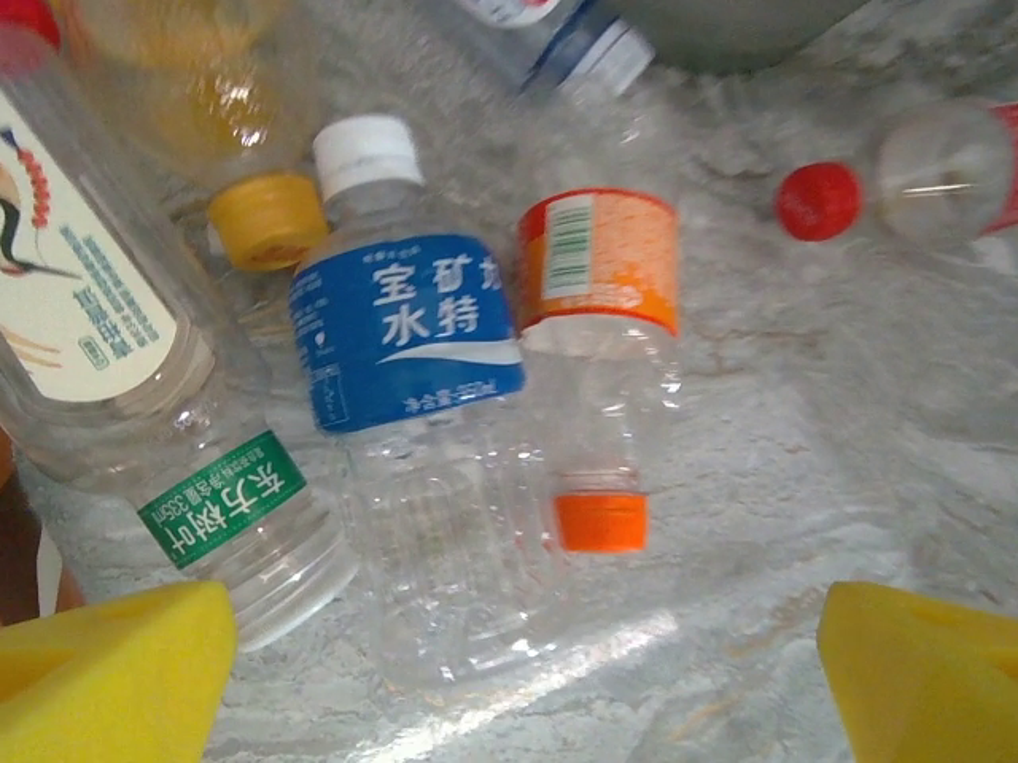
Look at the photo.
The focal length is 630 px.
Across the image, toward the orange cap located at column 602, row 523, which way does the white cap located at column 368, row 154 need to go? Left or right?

right

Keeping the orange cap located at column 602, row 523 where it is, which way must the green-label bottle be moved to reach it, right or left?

right

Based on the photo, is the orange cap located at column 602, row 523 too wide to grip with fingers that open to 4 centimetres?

nope

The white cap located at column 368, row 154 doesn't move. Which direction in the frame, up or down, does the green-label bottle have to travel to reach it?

up

